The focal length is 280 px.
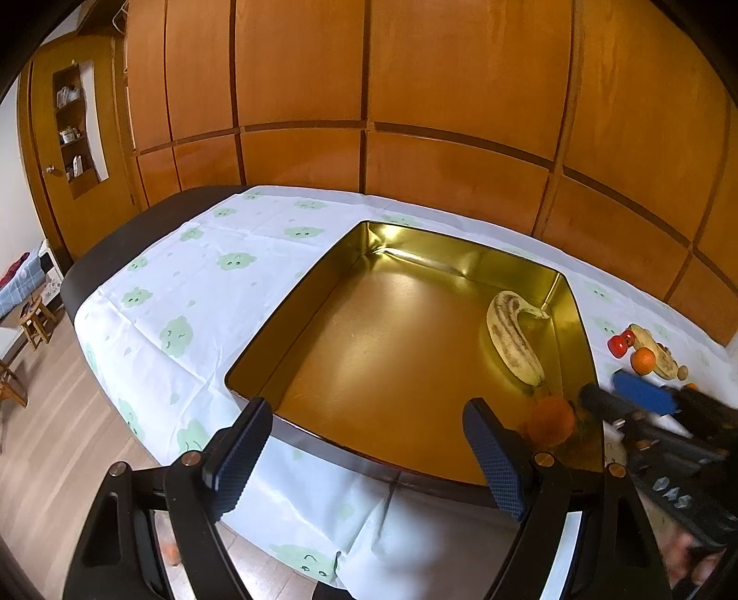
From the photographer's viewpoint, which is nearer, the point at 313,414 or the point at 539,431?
the point at 539,431

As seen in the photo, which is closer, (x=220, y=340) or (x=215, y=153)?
(x=220, y=340)

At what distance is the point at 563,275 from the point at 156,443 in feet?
1.576

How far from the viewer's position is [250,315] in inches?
11.87

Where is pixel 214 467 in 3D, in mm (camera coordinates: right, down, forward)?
(-44, 42, 65)

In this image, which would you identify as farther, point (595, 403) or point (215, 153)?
point (215, 153)

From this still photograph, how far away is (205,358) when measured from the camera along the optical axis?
25.3cm

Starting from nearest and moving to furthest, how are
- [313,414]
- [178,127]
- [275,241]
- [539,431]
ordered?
[539,431], [313,414], [275,241], [178,127]

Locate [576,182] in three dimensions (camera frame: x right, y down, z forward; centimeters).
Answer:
(38.9, -25.8, 37.0)

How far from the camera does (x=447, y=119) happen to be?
410 millimetres

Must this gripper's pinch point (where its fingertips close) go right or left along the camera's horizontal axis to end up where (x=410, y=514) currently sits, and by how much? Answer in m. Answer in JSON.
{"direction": "right", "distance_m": 0.031}

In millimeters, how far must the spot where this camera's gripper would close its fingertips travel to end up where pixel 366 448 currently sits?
93

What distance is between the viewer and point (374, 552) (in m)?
0.144

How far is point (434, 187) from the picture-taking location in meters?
0.513

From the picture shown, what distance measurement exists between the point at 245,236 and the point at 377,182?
30.1 cm

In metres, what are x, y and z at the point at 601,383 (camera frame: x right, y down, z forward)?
(0.277, 0.072, 0.243)

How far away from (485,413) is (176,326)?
0.331m

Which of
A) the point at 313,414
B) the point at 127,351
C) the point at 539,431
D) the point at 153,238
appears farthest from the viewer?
the point at 153,238

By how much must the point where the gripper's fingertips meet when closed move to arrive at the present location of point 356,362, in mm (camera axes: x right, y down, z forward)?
(-9, 2, 127)

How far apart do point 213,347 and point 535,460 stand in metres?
0.288

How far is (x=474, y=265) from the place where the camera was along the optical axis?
1.116ft

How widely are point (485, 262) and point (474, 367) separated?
0.484 feet

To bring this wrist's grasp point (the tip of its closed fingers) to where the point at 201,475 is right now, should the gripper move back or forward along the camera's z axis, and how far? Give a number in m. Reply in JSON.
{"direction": "back", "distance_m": 0.067}

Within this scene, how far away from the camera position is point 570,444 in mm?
178

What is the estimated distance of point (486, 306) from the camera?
0.319 metres

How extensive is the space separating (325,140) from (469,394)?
0.584 metres

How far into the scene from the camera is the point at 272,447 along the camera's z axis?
0.635 ft
